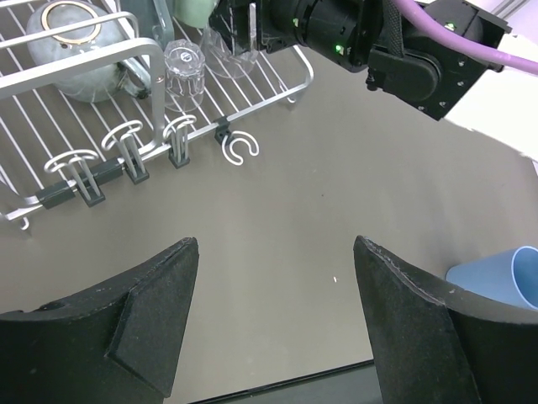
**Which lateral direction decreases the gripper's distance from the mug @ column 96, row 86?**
left

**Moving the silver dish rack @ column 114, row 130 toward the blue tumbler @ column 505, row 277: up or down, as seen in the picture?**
down

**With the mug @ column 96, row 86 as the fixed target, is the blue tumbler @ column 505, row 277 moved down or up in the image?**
up

